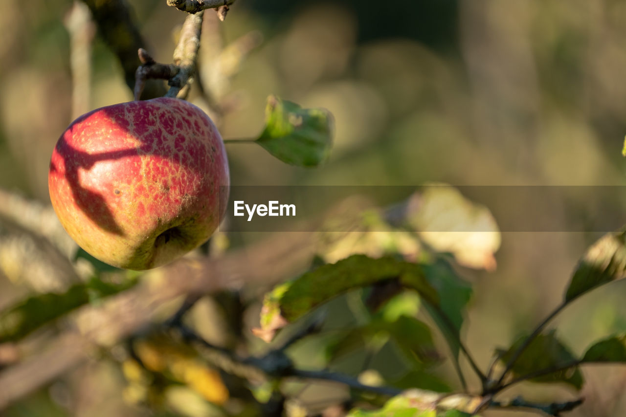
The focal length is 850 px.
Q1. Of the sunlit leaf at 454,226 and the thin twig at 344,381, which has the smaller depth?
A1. thin twig

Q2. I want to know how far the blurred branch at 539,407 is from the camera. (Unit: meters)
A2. 0.320

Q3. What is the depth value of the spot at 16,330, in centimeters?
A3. 40.3

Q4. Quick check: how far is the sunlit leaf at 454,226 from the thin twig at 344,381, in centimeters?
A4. 11.4

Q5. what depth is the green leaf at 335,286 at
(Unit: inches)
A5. 13.2

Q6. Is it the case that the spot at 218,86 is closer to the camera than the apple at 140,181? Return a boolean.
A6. false

